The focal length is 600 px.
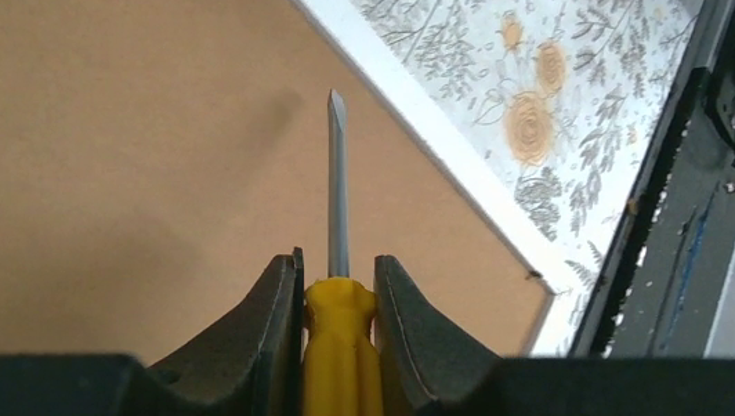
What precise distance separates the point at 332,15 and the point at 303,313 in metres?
0.153

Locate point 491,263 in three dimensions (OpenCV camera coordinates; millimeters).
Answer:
(59, 26, 288)

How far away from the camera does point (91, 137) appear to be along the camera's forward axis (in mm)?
176

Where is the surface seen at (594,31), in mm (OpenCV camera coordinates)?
(144, -112, 376)

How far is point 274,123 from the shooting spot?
214 millimetres

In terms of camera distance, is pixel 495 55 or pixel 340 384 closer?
pixel 340 384

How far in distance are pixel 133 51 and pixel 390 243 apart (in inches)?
4.87

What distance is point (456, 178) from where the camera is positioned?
0.890ft

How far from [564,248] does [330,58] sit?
202 millimetres

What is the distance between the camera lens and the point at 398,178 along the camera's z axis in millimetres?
251

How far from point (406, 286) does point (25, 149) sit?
11.9 cm

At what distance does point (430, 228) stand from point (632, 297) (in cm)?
21.4

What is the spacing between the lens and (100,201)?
178 millimetres

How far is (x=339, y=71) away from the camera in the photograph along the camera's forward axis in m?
0.231

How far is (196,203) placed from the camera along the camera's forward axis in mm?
197

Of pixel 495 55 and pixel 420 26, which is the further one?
pixel 495 55

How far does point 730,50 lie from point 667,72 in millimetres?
90

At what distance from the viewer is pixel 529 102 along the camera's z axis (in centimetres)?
33.6

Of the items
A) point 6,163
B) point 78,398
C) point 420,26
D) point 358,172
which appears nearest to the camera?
point 78,398

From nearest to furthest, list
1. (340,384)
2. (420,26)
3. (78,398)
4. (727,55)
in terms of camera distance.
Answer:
(78,398), (340,384), (420,26), (727,55)

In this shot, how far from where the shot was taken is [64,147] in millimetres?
171

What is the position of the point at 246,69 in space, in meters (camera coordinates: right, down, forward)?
(-0.043, -0.049, 0.206)

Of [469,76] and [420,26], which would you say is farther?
[469,76]
